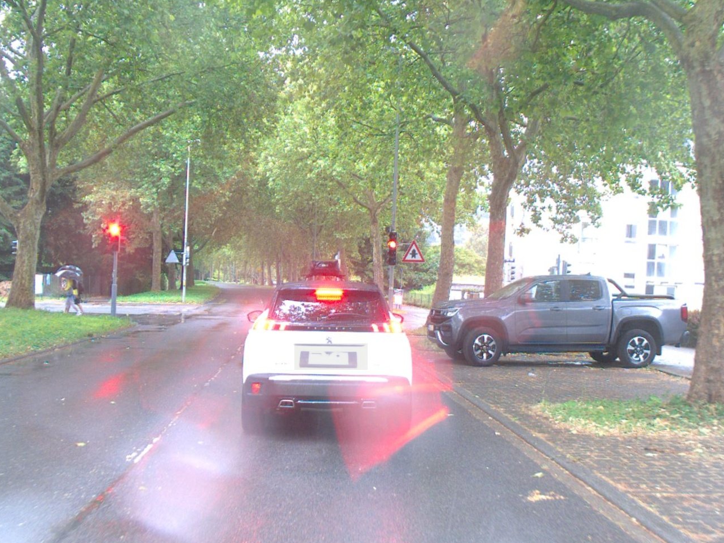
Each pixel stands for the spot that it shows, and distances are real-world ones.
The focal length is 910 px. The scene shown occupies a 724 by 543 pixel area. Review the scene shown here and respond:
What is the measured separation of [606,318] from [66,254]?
190 ft

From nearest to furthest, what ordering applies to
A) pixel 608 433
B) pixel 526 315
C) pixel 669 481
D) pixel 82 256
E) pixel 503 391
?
pixel 669 481 < pixel 608 433 < pixel 503 391 < pixel 526 315 < pixel 82 256

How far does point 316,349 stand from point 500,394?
5.00m

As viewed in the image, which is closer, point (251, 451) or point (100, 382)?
point (251, 451)

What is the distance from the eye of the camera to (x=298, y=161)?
183 feet

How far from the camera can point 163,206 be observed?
6820cm

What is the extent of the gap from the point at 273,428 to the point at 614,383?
7.94 meters

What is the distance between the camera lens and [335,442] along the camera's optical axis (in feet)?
29.0

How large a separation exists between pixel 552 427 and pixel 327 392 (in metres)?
2.72

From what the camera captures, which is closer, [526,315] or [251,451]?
[251,451]

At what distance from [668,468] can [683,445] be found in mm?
1009

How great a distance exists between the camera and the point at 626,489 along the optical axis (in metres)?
7.01

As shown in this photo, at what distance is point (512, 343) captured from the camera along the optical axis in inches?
724

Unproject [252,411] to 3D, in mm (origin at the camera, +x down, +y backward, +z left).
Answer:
(1312, -8879, 1075)

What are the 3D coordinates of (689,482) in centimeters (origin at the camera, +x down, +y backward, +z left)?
(161, -729, -262)

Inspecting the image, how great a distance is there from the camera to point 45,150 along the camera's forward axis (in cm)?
3013

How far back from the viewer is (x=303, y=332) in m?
8.85

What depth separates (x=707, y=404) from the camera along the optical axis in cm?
1050

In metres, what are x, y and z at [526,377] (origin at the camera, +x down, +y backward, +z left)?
(1.77, -15.97, -2.89)

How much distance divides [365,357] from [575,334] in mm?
10569

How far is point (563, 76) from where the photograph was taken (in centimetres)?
1628

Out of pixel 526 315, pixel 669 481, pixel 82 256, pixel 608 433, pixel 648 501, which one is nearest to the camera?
pixel 648 501

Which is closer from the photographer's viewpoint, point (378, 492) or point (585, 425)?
point (378, 492)
